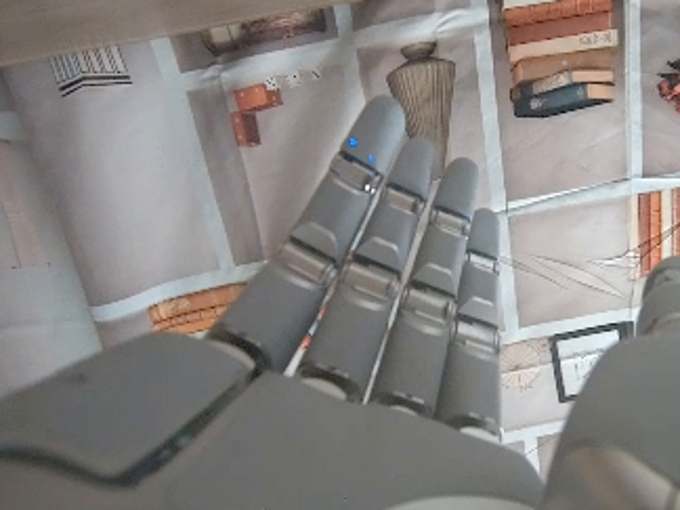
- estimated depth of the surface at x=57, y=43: 51.6 centimeters
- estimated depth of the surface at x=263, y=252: 60.0 centimeters
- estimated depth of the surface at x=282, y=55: 55.2 centimeters
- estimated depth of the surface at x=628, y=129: 50.2 centimeters
